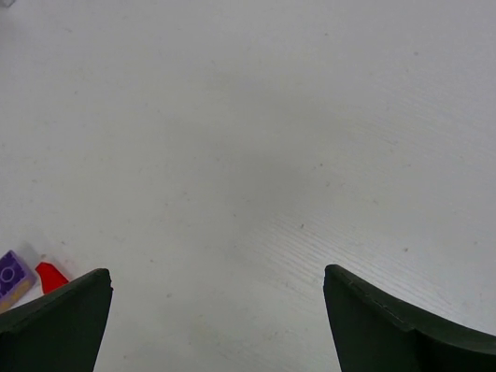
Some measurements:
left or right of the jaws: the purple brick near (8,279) Left, as far as I can tell.
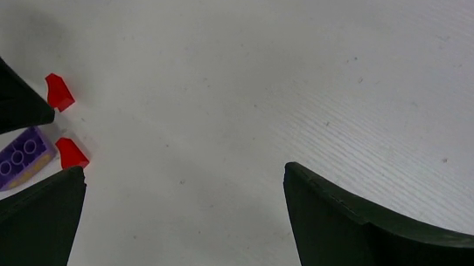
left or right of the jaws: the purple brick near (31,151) Left, as far as I can tell.
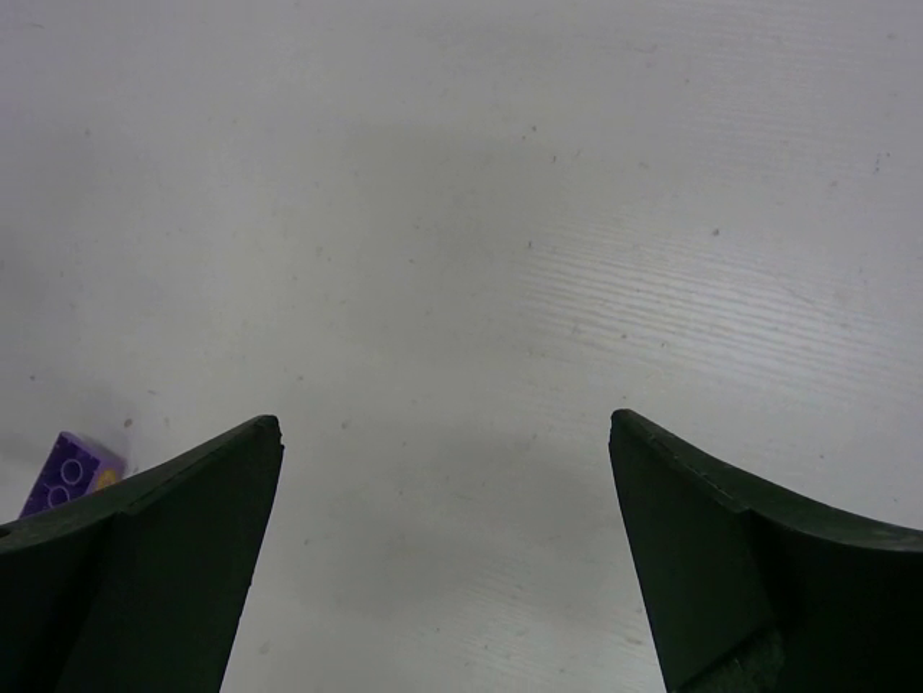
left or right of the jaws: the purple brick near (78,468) Left, as far as I can tell.
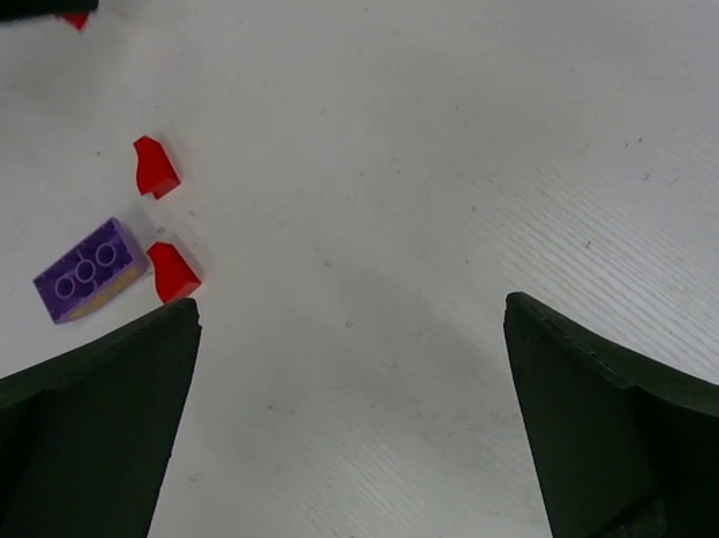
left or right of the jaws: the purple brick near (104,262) Left, as far as I can tell.
